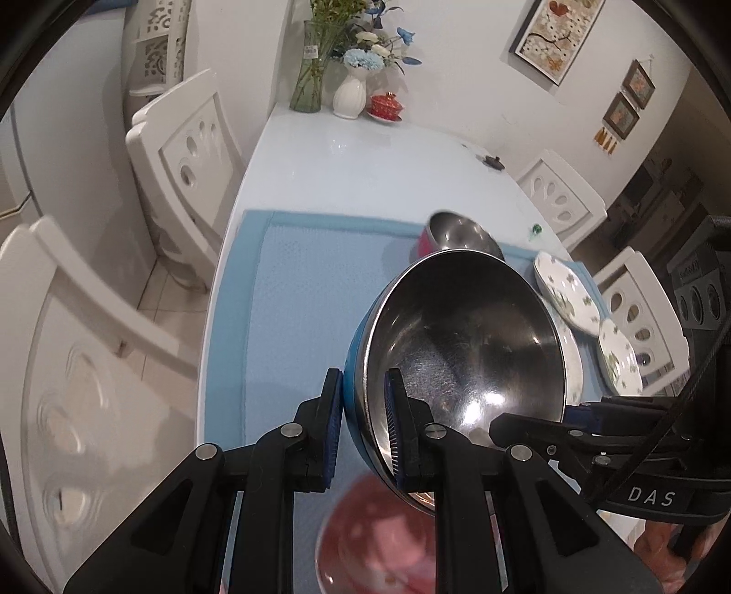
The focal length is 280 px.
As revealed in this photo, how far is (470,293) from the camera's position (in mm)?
146

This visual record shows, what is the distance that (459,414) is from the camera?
148mm

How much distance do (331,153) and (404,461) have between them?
0.58 metres

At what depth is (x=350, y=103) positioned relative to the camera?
63.5 cm

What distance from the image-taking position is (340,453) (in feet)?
0.70

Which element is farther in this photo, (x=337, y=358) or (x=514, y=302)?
(x=337, y=358)

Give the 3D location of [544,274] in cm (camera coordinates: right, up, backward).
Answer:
(34.5, 5.7, -44.9)

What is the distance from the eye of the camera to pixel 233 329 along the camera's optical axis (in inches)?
9.84

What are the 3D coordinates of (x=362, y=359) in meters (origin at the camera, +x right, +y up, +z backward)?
(0.000, -0.019, -0.094)

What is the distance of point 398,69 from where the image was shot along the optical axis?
25.03 inches

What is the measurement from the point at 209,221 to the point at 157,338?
0.22 metres

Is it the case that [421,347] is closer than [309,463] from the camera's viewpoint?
No

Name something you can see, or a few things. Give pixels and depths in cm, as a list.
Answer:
- red cup (386, 105): 66.9 cm
- blue mat (310, 283): 30.5 cm

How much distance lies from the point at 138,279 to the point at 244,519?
127.1cm

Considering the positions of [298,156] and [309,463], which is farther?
[298,156]

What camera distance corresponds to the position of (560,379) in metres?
0.13

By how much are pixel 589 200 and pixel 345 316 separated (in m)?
0.84

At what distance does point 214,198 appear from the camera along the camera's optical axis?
16.86 inches
